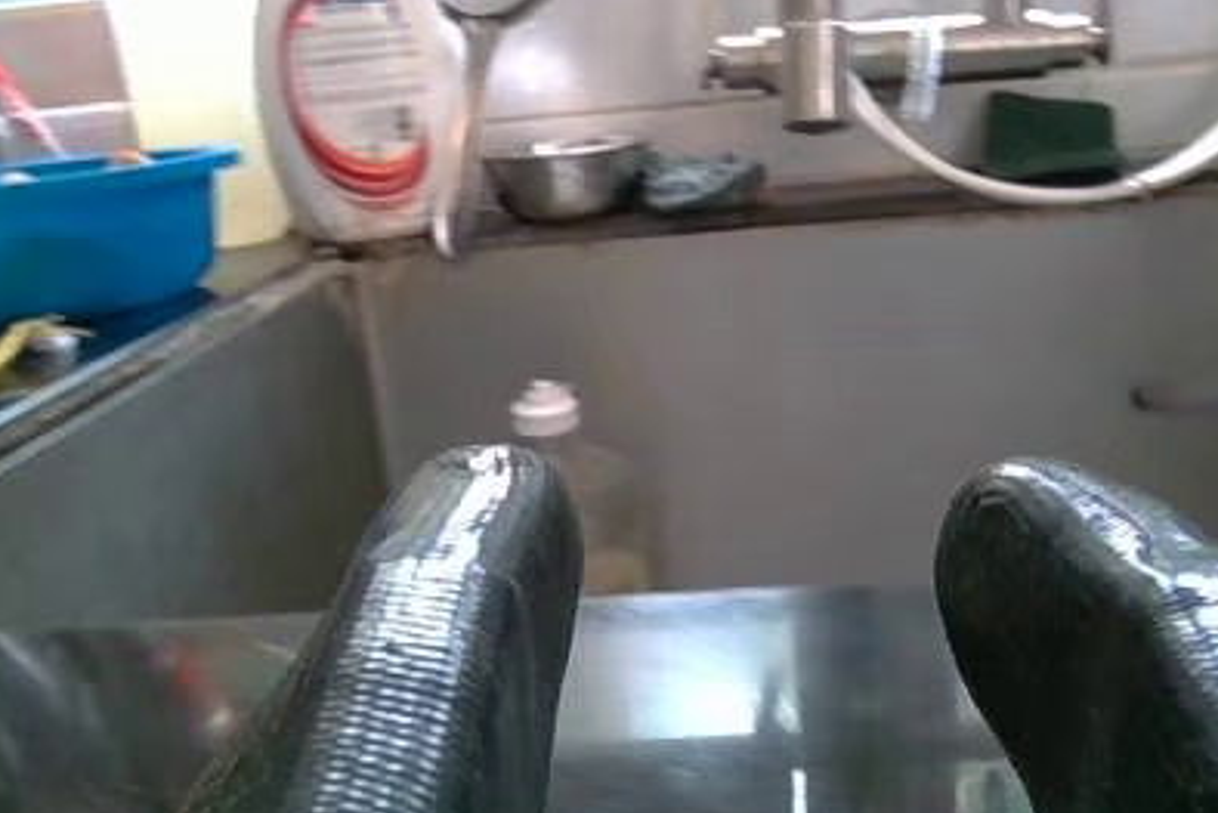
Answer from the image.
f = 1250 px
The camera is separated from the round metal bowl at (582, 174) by 58.0 cm.
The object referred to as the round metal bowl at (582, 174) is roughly 6.9 cm long.
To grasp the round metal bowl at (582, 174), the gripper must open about 3.6 cm.
